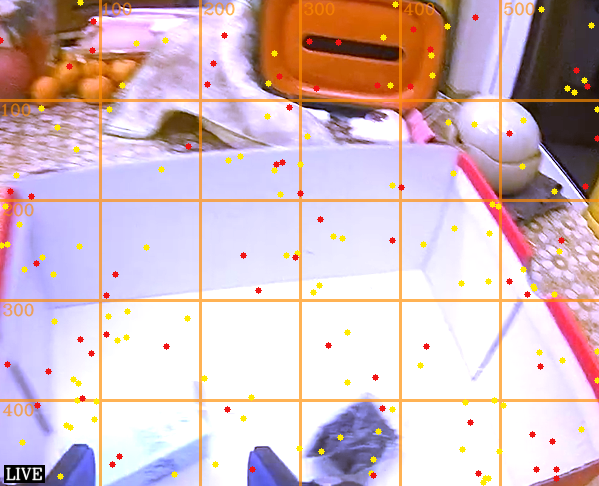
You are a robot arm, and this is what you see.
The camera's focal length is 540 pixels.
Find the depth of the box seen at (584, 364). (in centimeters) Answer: The box seen at (584, 364) is at a depth of 23.6 centimetres.
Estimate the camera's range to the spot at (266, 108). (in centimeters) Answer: The depth at the spot at (266, 108) is 50.3 centimetres.
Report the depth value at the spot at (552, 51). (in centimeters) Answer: Relative to the camera, the spot at (552, 51) sits at a depth of 155.2 centimetres.
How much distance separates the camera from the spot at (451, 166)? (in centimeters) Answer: The camera sees the spot at (451, 166) at a depth of 34.8 centimetres.
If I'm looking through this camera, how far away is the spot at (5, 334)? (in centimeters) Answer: The spot at (5, 334) is at a depth of 21.8 centimetres.
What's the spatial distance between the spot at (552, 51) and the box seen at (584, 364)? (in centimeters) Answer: As the crow flies, the spot at (552, 51) to the box seen at (584, 364) is 162.9 centimetres.
